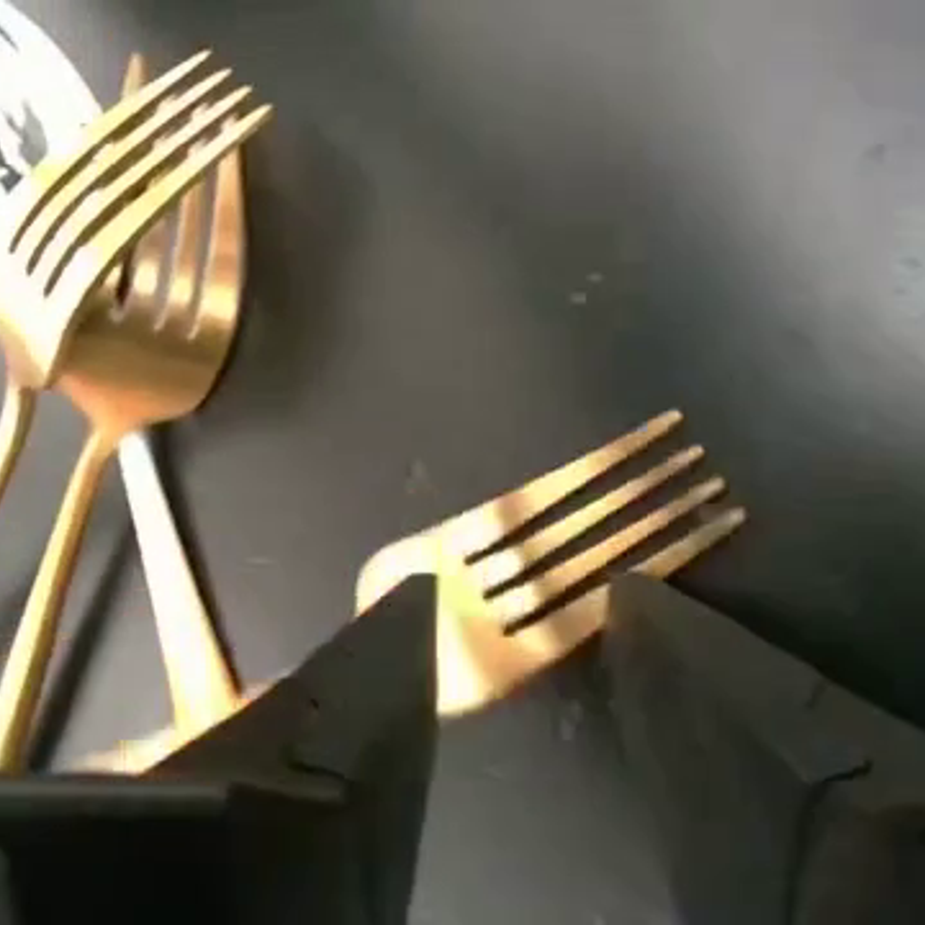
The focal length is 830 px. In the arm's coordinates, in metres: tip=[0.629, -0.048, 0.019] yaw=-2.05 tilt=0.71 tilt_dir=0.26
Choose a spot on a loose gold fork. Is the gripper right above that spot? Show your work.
Loose gold fork: at (584, 528)
Spot straight below the gripper: (552, 605)
Error right in the image: about 0.005 m
Error up in the image: about 0.010 m
Image right, in the arm's axes = (cos(yaw), sin(yaw)) = (cos(-2.05), sin(-2.05)) = (-0.461, -0.887)
Image up, in the arm's axes = (-sin(yaw), cos(yaw)) = (0.887, -0.461)
Move = error right * image right + error up * image up = 0.005 * (-0.461, -0.887) + 0.010 * (0.887, -0.461) = (0.007, -0.009) m
New position = tip + move = (0.629, -0.048) + (0.007, -0.009) = (0.636, -0.057) m
Length of the move = sqrt(0.007^2 + (-0.009)^2) = 0.011 m
Lined up (within 0.02 m)? 0.011 < 0.02, so yes
